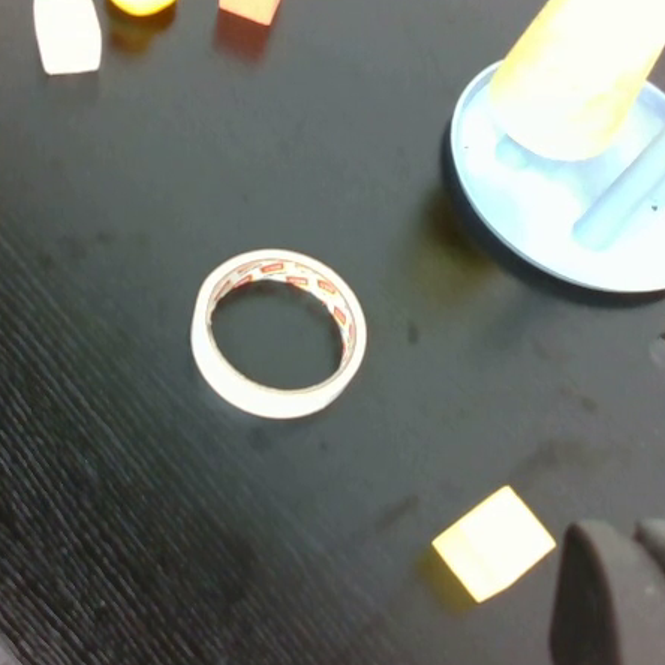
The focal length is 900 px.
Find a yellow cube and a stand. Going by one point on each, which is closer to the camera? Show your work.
Yellow cube: pixel (493, 541), depth ~ 42.5 cm
Stand: pixel (533, 241), depth ~ 56.5 cm
Depths: 42.5 < 56.5
Answer: yellow cube
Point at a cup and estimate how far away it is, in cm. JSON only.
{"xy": [581, 59], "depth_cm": 47.5}
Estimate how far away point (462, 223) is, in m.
0.560
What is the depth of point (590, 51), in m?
0.469
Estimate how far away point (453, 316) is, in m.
0.524
